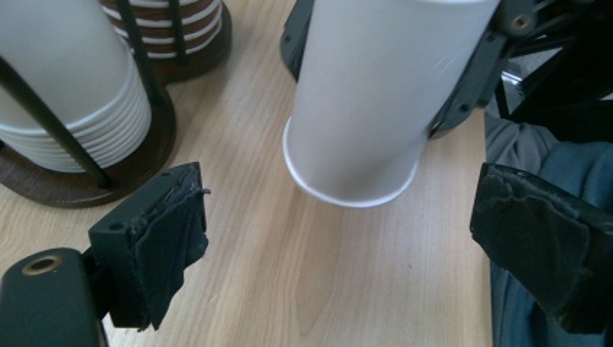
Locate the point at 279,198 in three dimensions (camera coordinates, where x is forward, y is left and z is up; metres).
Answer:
(0.215, 0.018, -0.017)

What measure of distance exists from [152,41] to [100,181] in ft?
0.324

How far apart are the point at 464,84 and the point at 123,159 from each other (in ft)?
0.619

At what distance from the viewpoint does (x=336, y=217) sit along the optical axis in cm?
21.8

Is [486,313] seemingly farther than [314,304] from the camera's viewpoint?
Yes

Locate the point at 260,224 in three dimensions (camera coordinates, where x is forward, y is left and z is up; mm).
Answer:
(205, 30, -33)

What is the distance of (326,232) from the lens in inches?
8.37

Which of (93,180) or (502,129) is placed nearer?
(93,180)

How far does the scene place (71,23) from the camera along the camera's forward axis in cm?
12.4

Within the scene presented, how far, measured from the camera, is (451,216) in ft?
0.785

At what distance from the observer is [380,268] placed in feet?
0.690

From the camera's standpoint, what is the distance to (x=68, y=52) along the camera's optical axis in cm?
12.7

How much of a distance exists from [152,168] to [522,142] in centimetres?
31.6

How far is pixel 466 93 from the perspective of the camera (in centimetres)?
12.1

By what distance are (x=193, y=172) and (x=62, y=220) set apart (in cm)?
14.6

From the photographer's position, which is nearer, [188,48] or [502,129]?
[188,48]

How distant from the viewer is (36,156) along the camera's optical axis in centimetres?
16.4
